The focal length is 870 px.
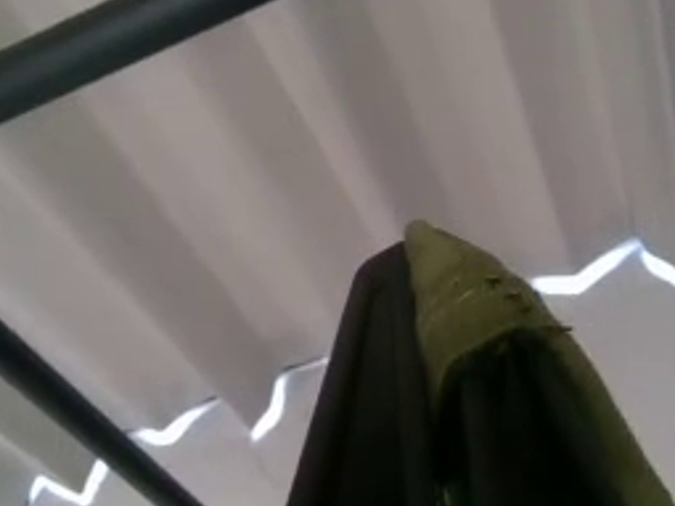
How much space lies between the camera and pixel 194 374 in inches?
57.43

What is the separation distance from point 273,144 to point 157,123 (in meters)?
0.166

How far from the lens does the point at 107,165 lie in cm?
121.9

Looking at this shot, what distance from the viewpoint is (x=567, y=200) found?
1.384 meters

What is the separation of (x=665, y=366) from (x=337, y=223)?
578mm

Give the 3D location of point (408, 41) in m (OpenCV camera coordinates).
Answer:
(0.096, -0.280, 1.148)

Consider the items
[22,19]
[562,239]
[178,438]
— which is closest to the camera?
[22,19]

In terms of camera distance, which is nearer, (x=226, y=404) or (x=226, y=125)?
(x=226, y=125)

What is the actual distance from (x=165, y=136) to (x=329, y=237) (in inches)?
12.56

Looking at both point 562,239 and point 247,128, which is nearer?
point 247,128

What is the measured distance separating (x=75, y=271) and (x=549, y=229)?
765 millimetres

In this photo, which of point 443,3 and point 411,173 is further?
point 411,173

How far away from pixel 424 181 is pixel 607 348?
435mm

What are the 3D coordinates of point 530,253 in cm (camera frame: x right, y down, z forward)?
(33.1, 0.1, 146.1)

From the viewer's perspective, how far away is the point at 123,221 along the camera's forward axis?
127.8 cm

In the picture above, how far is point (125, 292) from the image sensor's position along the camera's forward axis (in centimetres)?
132.6

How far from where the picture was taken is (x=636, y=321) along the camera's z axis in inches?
56.89

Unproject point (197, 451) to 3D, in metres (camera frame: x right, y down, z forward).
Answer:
(-0.265, 0.378, 1.619)

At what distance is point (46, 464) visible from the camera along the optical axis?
62.34 inches

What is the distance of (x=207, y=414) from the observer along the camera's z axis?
165.1cm

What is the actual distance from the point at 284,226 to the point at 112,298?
291 millimetres

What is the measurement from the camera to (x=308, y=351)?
5.120ft

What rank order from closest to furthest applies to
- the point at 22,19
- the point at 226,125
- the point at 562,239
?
the point at 22,19, the point at 226,125, the point at 562,239
